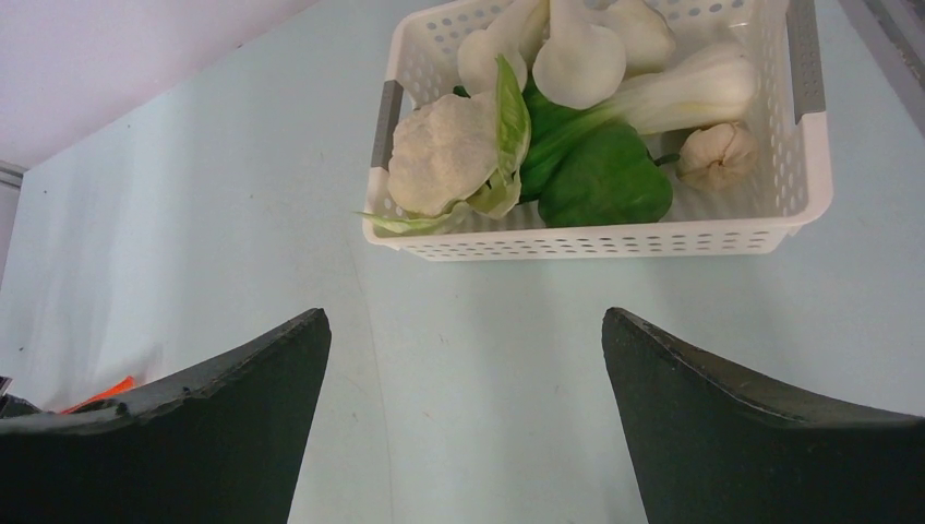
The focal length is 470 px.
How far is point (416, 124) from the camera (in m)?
0.329
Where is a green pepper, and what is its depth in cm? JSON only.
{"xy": [608, 188], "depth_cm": 29.8}
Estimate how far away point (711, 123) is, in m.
0.314
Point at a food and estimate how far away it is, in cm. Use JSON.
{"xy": [718, 163], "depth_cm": 30.6}
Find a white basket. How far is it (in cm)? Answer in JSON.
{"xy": [736, 223], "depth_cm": 26.4}
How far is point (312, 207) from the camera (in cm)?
50.0
